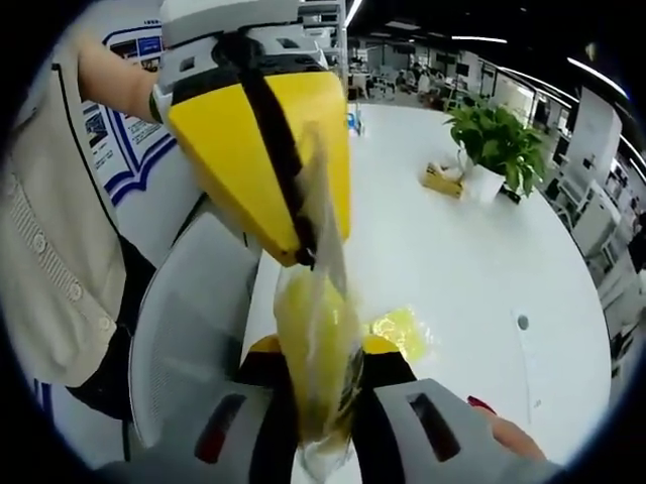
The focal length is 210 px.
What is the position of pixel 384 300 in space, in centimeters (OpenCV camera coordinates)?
(11.4, 11.8, 38.7)

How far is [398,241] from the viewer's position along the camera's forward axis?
48.2 cm

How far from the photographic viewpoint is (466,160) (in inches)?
21.51

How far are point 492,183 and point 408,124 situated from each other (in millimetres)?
777

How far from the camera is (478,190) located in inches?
21.23

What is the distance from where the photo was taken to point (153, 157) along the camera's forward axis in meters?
1.189

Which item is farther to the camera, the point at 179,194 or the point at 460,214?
the point at 179,194

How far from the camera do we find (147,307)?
0.769 feet

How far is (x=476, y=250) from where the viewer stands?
1.455 ft

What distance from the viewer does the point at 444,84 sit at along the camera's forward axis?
12.271 ft

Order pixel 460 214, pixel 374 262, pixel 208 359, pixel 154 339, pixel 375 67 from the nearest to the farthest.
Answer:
pixel 154 339
pixel 208 359
pixel 374 262
pixel 460 214
pixel 375 67

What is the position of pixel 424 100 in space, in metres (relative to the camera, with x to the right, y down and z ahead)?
(2.673, -3.724, 4.347)

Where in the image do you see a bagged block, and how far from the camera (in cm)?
(315, 353), 6.4 cm

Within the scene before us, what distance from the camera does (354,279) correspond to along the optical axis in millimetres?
422

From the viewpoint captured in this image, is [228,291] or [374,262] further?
[374,262]

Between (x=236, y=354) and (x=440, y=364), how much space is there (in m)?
0.384

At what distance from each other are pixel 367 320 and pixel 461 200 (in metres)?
0.502

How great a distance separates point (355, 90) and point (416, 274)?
5.593m

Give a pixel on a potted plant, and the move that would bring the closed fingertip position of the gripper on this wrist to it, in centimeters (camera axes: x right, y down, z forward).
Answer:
(497, 146), offset (44.3, -30.0, 25.5)

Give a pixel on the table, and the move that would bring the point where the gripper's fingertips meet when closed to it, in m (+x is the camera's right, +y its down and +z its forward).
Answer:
[474,262], offset (0.353, 0.001, 0.294)
